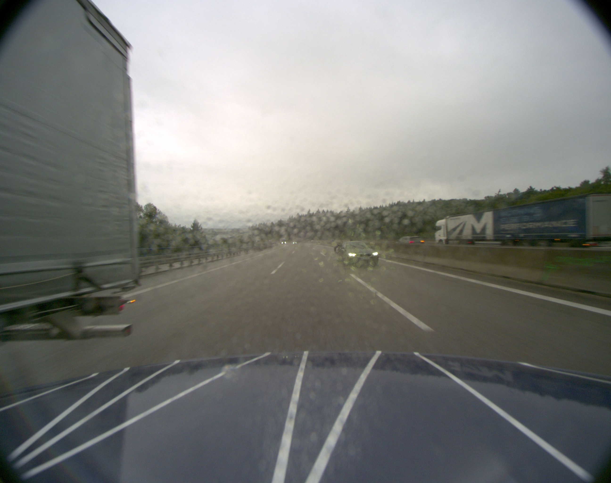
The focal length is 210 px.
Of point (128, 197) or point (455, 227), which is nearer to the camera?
point (128, 197)

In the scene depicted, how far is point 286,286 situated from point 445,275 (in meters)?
6.70

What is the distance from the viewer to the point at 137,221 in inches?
111

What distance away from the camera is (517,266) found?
22.1ft

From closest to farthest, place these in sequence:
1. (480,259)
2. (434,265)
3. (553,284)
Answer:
(553,284)
(480,259)
(434,265)

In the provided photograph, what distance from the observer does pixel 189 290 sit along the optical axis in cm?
790

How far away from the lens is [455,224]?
26358 mm

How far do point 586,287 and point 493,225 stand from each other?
19910 millimetres

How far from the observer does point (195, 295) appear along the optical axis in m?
7.16

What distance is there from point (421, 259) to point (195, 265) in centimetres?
1545

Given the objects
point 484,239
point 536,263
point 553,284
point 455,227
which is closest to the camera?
point 553,284

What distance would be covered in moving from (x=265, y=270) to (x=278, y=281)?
3631mm

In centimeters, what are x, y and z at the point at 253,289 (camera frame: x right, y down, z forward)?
(-186, 163, 760)

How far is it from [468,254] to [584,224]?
42.3ft

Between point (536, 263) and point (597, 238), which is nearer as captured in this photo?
point (536, 263)

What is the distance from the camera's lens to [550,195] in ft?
113

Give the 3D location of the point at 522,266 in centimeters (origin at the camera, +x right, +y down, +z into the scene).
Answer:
(663, 69, 659)

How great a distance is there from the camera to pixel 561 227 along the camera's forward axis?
50.4 ft

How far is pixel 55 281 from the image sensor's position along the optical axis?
1759 millimetres

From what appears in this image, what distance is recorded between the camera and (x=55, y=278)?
5.80 ft

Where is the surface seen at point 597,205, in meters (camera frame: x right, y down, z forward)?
(18.26, -2.44, 13.46)

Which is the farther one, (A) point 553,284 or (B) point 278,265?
(B) point 278,265

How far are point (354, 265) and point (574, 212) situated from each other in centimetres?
1554
